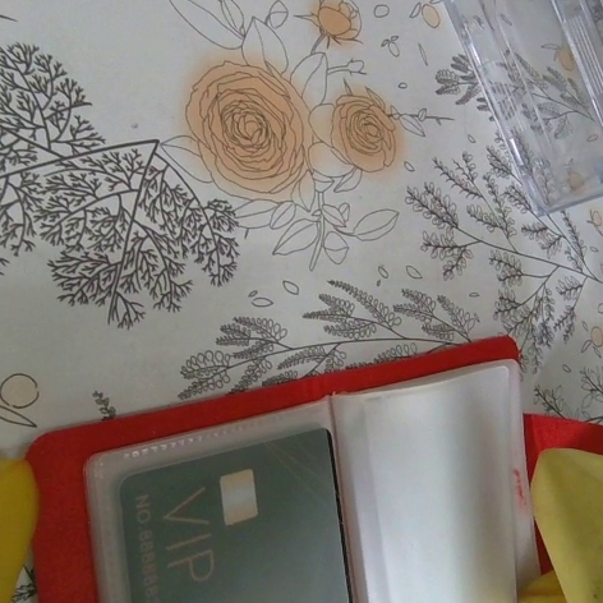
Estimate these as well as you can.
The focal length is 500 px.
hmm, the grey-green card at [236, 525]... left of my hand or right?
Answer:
Hmm, left.
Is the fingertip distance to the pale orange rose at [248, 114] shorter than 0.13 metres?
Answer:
Yes
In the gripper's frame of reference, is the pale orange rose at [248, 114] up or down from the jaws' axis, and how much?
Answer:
The gripper should go 0.057 metres up.
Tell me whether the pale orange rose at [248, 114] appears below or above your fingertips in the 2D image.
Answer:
In the 2D image, the pale orange rose at [248, 114] is above the fingertips.
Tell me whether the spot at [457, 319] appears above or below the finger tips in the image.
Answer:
The spot at [457, 319] appears above the finger tips in the image.
